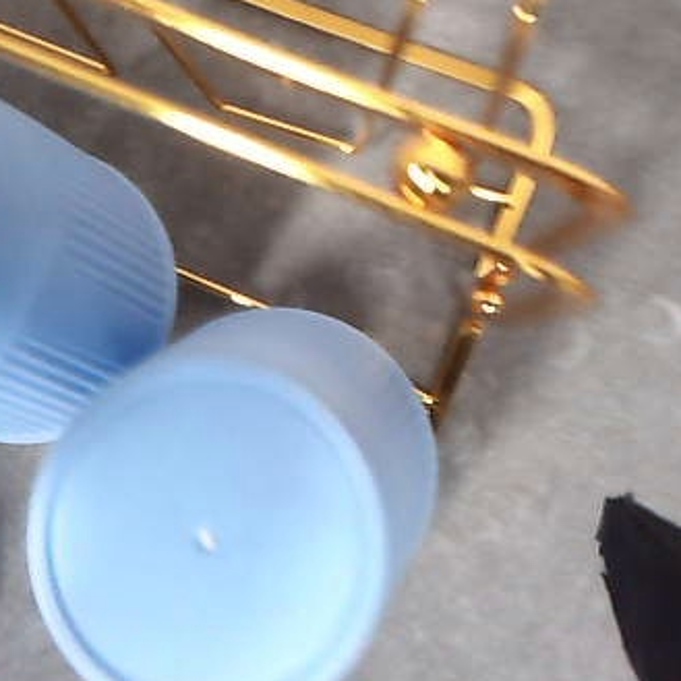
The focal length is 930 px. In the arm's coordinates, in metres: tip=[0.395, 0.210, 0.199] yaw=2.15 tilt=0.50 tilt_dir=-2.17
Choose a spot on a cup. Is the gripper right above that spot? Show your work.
Cup: at (228, 512)
Going straight down, the gripper lands at: (286, 514)
Offset right in the picture ≈ -0.009 m
Offset up in the picture ≈ 0.000 m
Picture right, in the arm's axes = (cos(yaw), sin(yaw)) = (cos(2.15), sin(2.15)) = (-0.547, 0.837)
Picture up, in the arm's axes = (-sin(yaw), cos(yaw)) = (-0.837, -0.547)
Move = offset right × picture right + offset up × picture up = -0.009 × (-0.547, 0.837) + 0.000 × (-0.837, -0.547) = (0.005, -0.008) m
New position = tip + move = (0.395, 0.210) + (0.005, -0.008) = (0.400, 0.202) m
Distance to move = √(0.005² + (-0.008)²) = 0.009 m
Lined up (within 0.02 m)? 0.009 < 0.02, so yes
